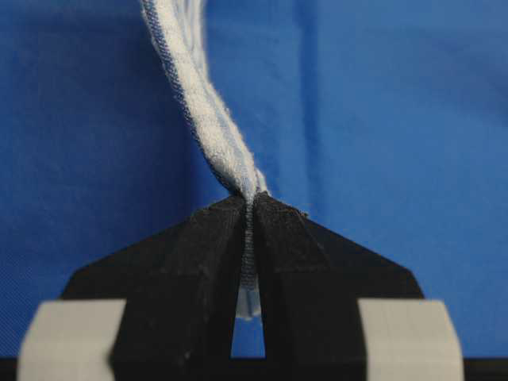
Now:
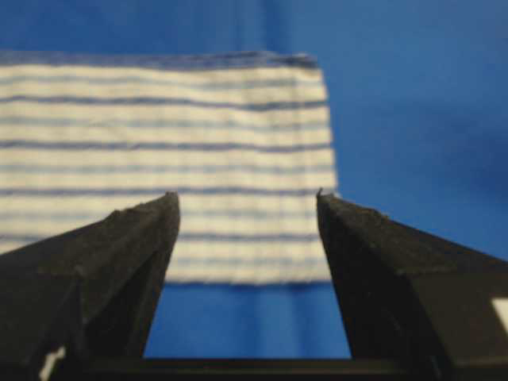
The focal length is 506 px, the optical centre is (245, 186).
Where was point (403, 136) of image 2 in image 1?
[402, 64]
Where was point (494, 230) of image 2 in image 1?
[470, 139]
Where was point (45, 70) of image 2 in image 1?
out of view
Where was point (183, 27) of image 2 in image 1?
out of view
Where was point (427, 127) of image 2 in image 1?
[422, 59]
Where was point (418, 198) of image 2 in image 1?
[411, 111]
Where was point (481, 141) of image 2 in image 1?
[465, 72]
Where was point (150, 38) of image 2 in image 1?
out of view
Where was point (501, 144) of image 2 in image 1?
[481, 76]
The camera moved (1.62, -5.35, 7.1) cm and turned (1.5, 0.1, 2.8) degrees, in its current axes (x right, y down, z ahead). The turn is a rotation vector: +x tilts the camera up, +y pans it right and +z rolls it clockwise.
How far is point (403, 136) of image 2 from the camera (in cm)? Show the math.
Match in image 1: (402, 64)
Lens distortion: small
With the camera's turn undone = (402, 64) rotated by (-1.5, -0.1, -2.8) degrees = (394, 71)
Disparity in y = 71 - 136 = -65 px
Pixels from centre = 71 - 186 = -115 px
Depth = (focal length × move down - pixels from centre × move ahead) / disparity = (506 × (-5.35) - (-115) × 7.1) / (-65) = (-2707.1 - (-816.5)) / (-65) = -1890.6 / (-65) = 29.1 cm
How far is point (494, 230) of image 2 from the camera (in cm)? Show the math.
Match in image 1: (470, 139)
Lens distortion: small
With the camera's turn undone = (470, 139) rotated by (-1.5, -0.1, -2.8) degrees = (466, 141)
Disparity in y = 141 - 230 = -89 px
Pixels from centre = 141 - 186 = -45 px
Depth = (focal length × move down - pixels from centre × move ahead) / disparity = (506 × (-5.35) - (-45) × 7.1) / (-89) = (-2707.1 - (-319.5)) / (-89) = -2387.6 / (-89) = 26.8 cm
